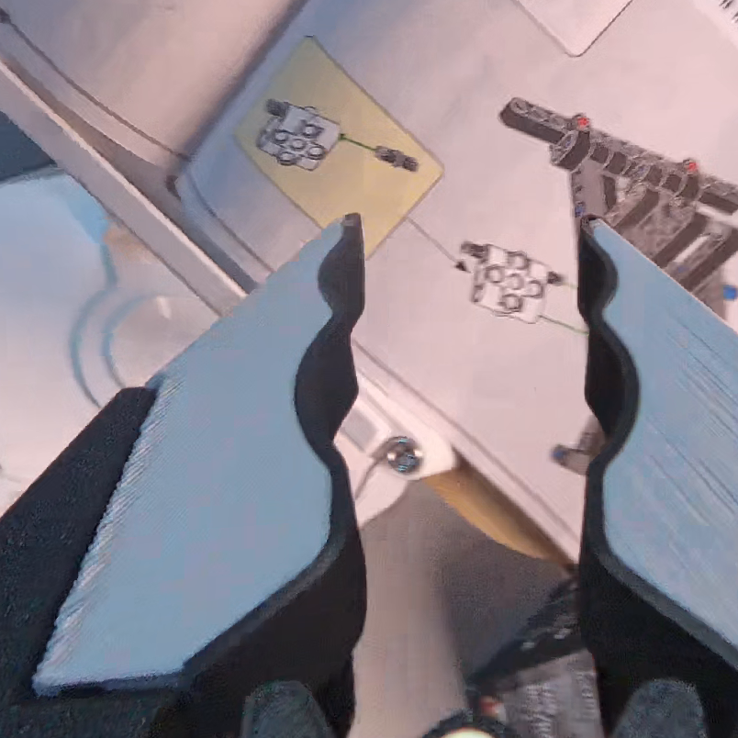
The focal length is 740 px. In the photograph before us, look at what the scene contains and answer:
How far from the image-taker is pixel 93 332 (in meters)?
0.360

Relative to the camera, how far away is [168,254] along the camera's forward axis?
0.207 m

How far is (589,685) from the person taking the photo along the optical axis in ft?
0.936

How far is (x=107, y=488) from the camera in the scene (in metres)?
0.086

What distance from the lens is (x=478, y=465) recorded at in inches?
8.16

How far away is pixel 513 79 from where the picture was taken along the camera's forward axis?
16.1 centimetres

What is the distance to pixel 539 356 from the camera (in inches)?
7.43
